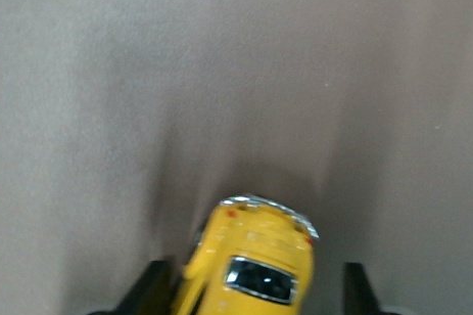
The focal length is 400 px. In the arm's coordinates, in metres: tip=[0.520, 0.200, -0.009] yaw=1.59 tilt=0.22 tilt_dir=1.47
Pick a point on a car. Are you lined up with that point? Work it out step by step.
Car: at (246, 273)
Where the gripper would land: (258, 279)
Gap right in the image ≈ -0.008 m
Gap up in the image ≈ 0.020 m
Image right, in the arm's axes = (cos(yaw), sin(yaw)) = (cos(1.59), sin(1.59)) = (-0.019, 1.000)
Image up, in the arm's axes = (-sin(yaw), cos(yaw)) = (-1.000, -0.019)
Move = gap right × image right + gap up × image up = -0.008 × (-0.019, 1.000) + 0.020 × (-1.000, -0.019) = (-0.020, -0.008) m
Target = tip + move = (0.520, 0.200) + (-0.020, -0.008) = (0.500, 0.192) m
Length of the move = √((-0.020)² + (-0.008)²) = 0.022 m
Lined up (within 0.02 m)? 0.022 ≥ 0.02, so no
